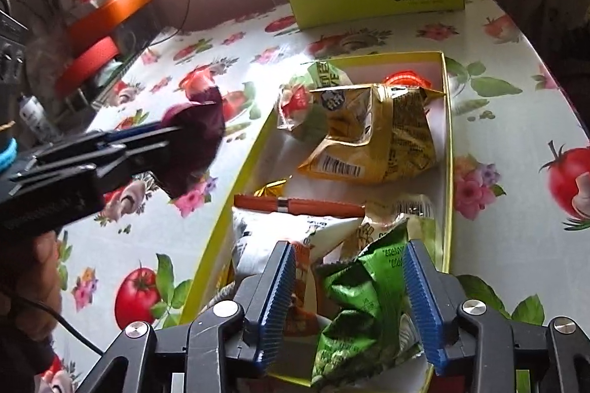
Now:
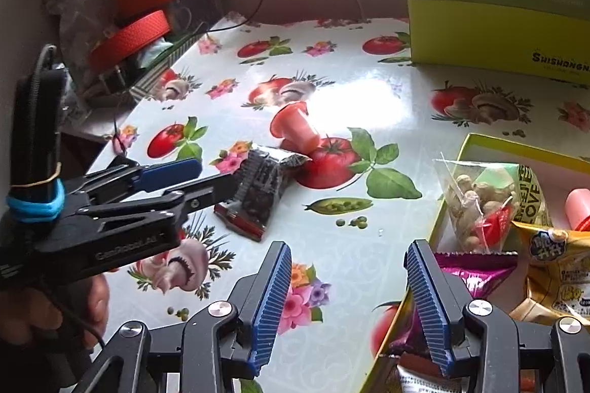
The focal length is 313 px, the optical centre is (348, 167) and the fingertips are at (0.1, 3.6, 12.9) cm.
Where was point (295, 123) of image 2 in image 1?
[199, 85]
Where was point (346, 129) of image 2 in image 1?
[241, 84]
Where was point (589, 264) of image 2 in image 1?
[367, 102]
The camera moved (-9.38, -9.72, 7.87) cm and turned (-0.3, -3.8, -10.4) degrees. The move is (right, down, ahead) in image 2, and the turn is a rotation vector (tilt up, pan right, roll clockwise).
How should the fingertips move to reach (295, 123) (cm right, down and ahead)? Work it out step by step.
In image 1: (199, 85)
Lens distortion: too large to triangulate
Depth ≈ 29.8 cm
Right of the camera = (x - centre x) * depth / focal length = (295 - 348) * 29.8 / 313 = -5.0 cm
Down from the camera = (y - centre y) * depth / focal length = (123 - 167) * 29.8 / 313 = -4.2 cm
From the fingertips = (right, down, depth) - fingertips = (-5.0, -4.2, 29.8) - (0.1, 3.6, 12.9) = (-5.1, -7.8, 16.9) cm
Between the fingers? no
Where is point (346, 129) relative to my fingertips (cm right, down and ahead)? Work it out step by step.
In image 1: (241, 84)
Lens distortion: too large to triangulate
Depth ≈ 32.7 cm
Right of the camera = (x - centre x) * depth / focal length = (346 - 348) * 32.7 / 313 = -0.2 cm
Down from the camera = (y - centre y) * depth / focal length = (129 - 167) * 32.7 / 313 = -4.0 cm
From the fingertips = (right, down, depth) - fingertips = (-0.2, -4.0, 32.7) - (0.1, 3.6, 12.9) = (-0.3, -7.6, 19.8) cm
Between the fingers? no
